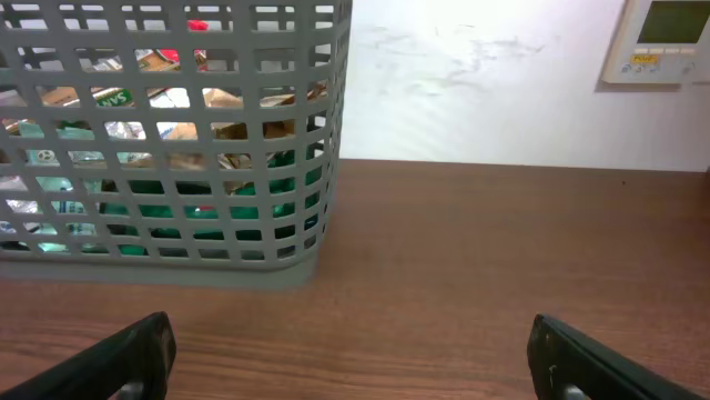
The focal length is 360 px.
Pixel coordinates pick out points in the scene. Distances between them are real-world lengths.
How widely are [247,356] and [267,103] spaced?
0.632 ft

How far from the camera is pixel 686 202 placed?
0.500 meters

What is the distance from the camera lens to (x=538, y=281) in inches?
14.12

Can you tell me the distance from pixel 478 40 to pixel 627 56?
0.210 meters

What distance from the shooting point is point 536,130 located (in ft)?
1.896

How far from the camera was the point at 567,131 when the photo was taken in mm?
576

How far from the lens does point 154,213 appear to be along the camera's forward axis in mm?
290

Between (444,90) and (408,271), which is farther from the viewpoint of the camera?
(444,90)

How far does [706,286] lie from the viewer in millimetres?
355

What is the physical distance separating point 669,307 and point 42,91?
0.574 meters

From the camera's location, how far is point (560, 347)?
0.081 meters

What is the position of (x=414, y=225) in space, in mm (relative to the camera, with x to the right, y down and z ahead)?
(77, 32, 445)

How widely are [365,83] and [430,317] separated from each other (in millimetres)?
374

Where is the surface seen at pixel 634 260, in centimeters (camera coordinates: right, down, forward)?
(30.8, 6.7, 38.8)

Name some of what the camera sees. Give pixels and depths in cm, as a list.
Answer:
- wall panel (660, 40): 49.2 cm

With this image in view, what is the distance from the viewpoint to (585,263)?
0.384 meters

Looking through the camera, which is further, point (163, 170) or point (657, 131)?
point (657, 131)

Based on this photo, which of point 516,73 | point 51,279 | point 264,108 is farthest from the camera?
point 516,73
